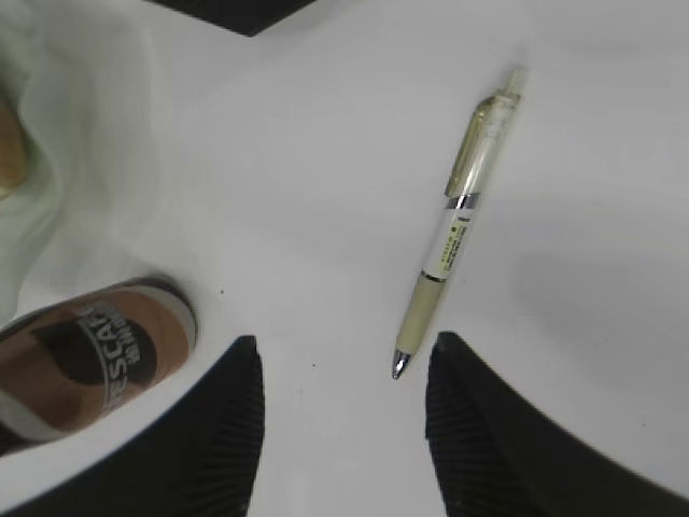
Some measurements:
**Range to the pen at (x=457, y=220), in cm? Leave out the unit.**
22.7

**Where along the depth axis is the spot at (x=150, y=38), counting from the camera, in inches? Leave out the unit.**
11.1

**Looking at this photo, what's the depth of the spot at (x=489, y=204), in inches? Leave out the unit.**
9.0

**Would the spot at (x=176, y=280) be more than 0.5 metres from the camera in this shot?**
Nope

